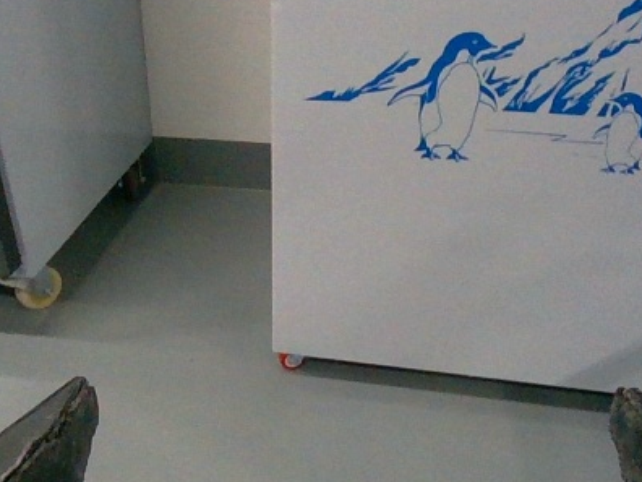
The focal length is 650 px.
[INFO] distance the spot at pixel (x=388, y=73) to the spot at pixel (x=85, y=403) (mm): 562
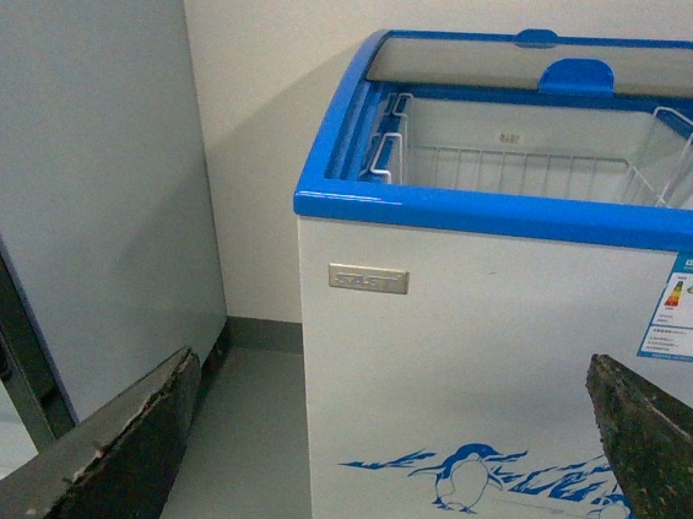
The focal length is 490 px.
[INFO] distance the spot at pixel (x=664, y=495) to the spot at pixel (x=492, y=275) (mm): 335
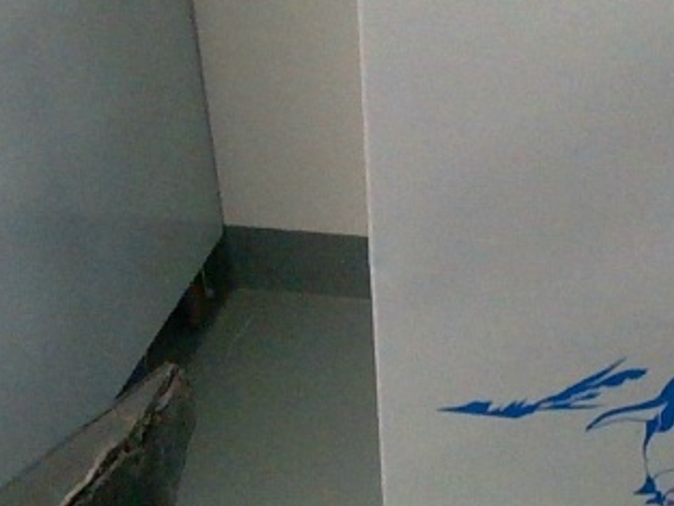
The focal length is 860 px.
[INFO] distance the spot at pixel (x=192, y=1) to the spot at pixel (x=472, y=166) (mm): 713
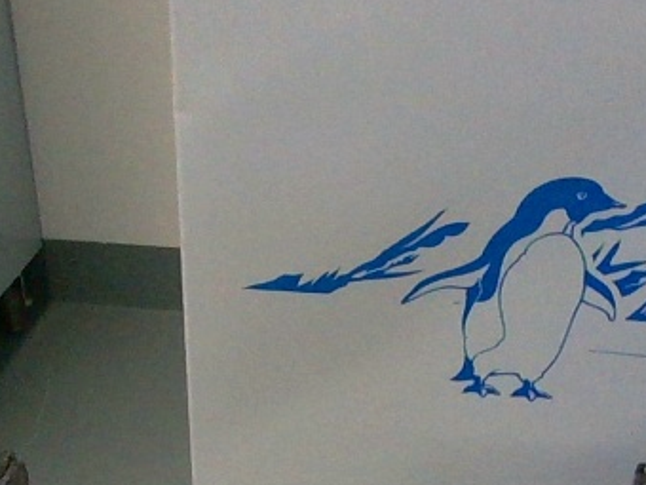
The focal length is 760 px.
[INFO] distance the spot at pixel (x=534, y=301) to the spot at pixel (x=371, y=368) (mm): 93
